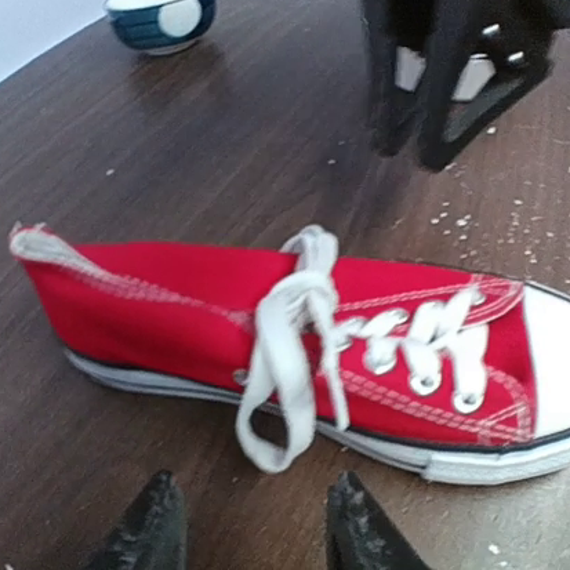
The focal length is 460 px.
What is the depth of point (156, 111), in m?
0.360
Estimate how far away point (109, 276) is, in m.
0.165
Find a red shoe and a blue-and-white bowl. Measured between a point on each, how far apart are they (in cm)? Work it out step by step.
Red shoe: pixel (454, 376), depth ~ 13.3 cm
Blue-and-white bowl: pixel (160, 17), depth ~ 38.2 cm
Gap in the image plane ~ 29.3 cm
Depth gap = 38.2 - 13.3 = 24.9 cm
Distance = sqrt(gap in the image plane**2 + depth gap**2) = sqrt(29.3**2 + 24.9**2) = 38.5 cm
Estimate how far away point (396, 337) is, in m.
0.158
